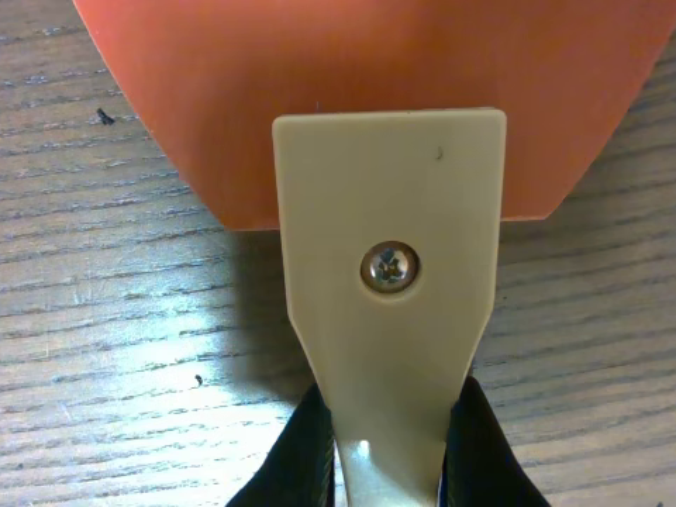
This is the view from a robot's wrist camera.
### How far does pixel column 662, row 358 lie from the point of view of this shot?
Looks like 9.4cm.

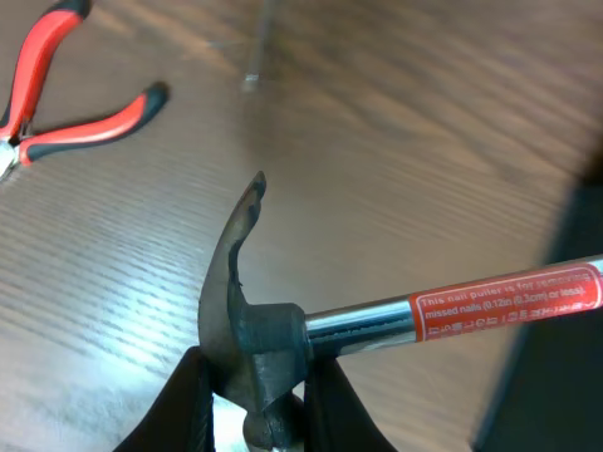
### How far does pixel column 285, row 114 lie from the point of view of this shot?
Looks like 22.7cm.

